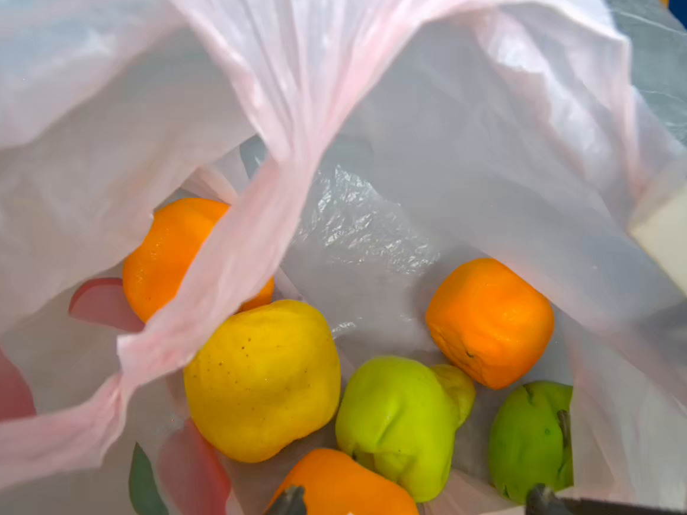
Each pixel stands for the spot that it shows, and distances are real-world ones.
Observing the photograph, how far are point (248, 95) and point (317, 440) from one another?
0.598 feet

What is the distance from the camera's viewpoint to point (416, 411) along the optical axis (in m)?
0.186

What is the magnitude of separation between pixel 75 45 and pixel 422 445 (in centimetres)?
17.7

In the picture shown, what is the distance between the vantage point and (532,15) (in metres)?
0.085

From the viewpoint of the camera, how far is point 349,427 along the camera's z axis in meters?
0.195

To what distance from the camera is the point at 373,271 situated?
0.283m

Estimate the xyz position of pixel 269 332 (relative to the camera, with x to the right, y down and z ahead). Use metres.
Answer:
(-0.033, 0.033, 0.196)

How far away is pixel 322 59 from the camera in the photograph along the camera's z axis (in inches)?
2.83

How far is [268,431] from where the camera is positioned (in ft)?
0.609

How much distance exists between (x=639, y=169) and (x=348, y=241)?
210mm

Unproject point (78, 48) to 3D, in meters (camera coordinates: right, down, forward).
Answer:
(-0.040, -0.030, 0.073)

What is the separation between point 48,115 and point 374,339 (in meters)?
0.213

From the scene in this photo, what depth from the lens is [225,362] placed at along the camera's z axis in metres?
0.189

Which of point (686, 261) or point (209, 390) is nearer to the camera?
point (686, 261)

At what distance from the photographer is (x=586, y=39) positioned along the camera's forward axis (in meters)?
0.083

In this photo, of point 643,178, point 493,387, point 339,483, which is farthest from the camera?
point 493,387

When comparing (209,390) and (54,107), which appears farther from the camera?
(209,390)

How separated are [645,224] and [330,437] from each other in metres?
0.177

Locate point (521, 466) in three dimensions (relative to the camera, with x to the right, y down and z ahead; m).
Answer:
(0.091, 0.100, 0.186)

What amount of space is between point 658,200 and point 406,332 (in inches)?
7.57

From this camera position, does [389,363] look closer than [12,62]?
No

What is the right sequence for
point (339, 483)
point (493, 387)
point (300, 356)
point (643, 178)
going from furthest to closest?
point (493, 387)
point (300, 356)
point (339, 483)
point (643, 178)

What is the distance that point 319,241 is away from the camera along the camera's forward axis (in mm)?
292
